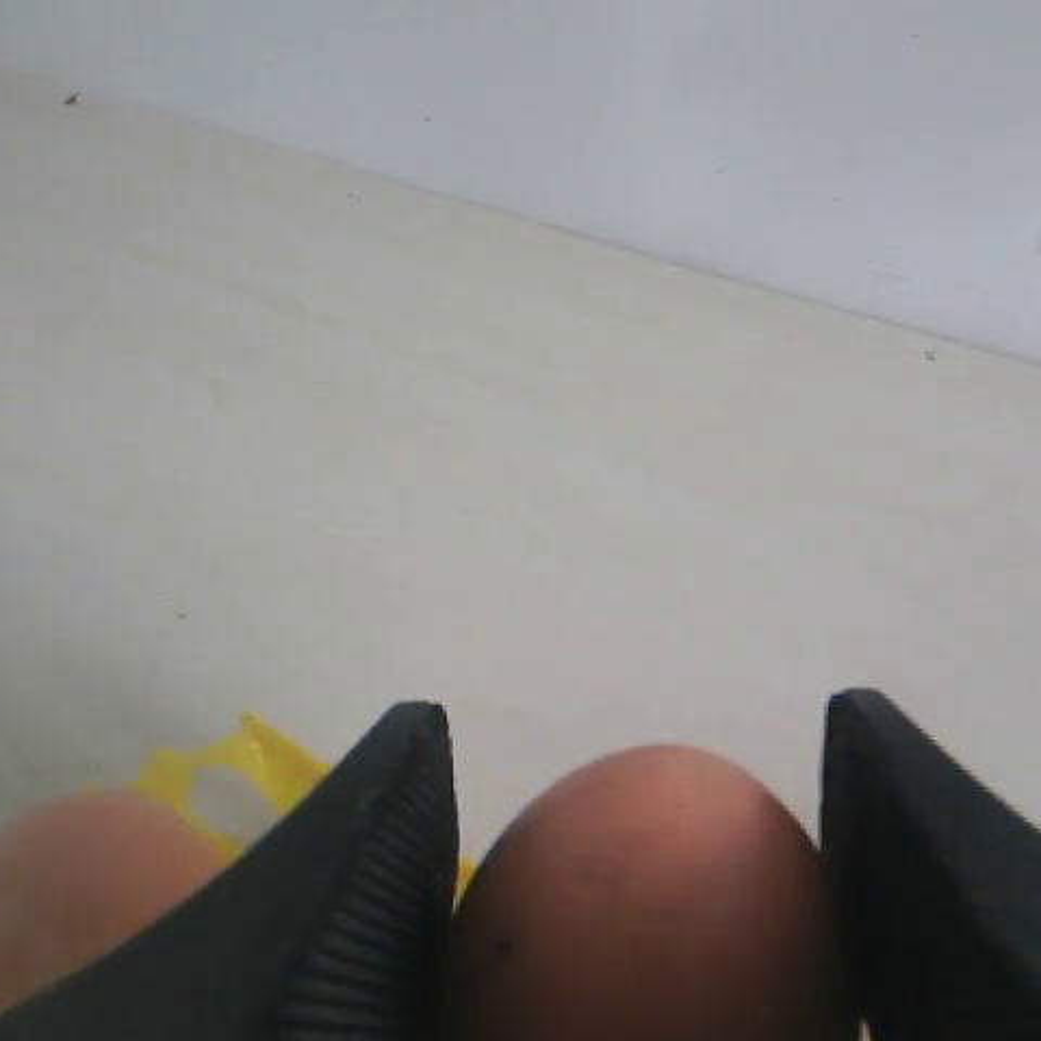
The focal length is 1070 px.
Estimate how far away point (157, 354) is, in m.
0.385
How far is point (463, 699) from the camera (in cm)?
26.9
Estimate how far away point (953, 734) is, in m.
0.259
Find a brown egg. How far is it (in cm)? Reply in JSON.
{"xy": [647, 905], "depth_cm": 8.6}
